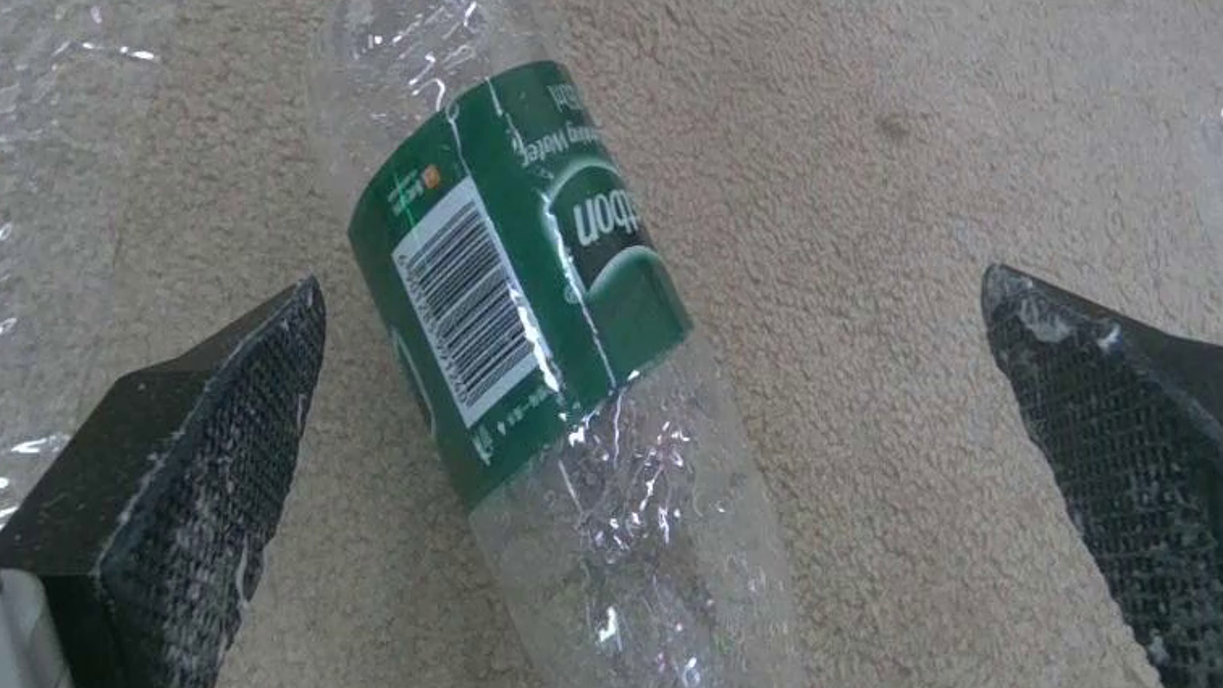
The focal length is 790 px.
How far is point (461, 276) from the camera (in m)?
0.156
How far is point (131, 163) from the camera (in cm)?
21.6
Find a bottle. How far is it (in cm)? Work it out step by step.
Position in the image: (577, 406)
Edge pixels: (440, 449), (700, 335)
Size in pixels = sqrt((700 - 440)**2 + (449 - 335)**2) = 284 px
Actual size ~ 5.8 cm
Depth = focal length * actual size / size in pixels = 790 * 5.8 / 284 = 16.1 cm
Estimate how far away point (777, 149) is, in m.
0.269
